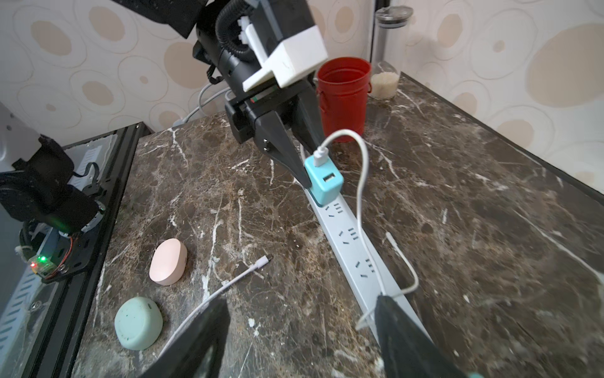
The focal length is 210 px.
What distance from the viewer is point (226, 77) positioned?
0.748ft

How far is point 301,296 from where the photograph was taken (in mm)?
267

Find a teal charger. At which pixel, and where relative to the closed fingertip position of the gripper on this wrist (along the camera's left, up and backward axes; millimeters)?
(325, 186), offset (-22, 52, -107)

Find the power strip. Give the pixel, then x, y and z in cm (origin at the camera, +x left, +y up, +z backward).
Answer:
[356, 249], at (-6.9, -7.1, -26.2)

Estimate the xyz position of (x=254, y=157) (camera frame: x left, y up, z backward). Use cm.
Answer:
(9.7, 5.9, -44.1)

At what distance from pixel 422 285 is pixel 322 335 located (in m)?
0.131

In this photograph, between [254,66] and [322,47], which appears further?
[254,66]

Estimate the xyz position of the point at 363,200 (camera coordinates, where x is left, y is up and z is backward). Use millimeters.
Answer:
(-101, -19, -340)

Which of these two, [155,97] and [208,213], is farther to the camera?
[155,97]

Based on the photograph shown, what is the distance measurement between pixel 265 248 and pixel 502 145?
440 mm

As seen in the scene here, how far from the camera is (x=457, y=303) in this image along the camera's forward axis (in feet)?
0.786

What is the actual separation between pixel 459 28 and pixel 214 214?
60.3 cm

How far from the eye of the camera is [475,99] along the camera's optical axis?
1.470 feet

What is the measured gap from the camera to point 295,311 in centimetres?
25.8

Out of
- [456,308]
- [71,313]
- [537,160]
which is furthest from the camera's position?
[537,160]

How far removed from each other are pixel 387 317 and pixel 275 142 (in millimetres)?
160

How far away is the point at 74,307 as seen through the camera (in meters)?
0.297

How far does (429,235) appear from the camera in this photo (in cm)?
29.2

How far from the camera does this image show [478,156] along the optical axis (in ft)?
1.189
